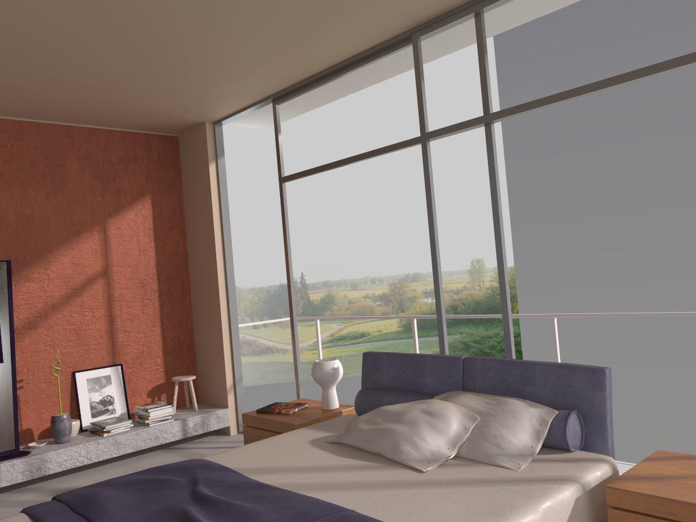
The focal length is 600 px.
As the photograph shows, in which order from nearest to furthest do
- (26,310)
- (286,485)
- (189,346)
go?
1. (286,485)
2. (26,310)
3. (189,346)

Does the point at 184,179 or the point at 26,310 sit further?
the point at 184,179

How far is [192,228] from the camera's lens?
6.38 metres

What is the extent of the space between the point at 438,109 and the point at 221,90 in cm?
1941

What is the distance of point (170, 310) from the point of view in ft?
20.6

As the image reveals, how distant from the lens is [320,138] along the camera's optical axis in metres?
23.2

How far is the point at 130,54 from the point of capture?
4207 mm

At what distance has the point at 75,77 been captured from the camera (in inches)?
180

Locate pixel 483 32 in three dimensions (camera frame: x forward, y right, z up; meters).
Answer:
(3.84, 0.86, 1.46)

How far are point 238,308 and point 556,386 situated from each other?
67.1 feet

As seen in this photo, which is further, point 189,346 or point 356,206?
point 356,206

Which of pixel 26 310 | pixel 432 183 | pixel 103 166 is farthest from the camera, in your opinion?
pixel 103 166

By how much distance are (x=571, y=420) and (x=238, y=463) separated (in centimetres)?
168

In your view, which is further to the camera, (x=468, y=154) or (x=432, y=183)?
(x=468, y=154)

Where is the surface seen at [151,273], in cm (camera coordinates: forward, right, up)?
(618, -202, -13)

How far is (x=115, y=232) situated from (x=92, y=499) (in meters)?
3.79

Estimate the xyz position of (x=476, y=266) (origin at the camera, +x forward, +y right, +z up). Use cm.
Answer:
(2338, 497, -22)

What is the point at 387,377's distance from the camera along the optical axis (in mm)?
3913

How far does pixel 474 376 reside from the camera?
343 centimetres

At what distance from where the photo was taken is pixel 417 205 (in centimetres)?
2333

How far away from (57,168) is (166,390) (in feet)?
7.96

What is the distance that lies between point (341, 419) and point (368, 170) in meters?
19.9

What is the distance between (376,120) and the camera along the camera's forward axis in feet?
76.5
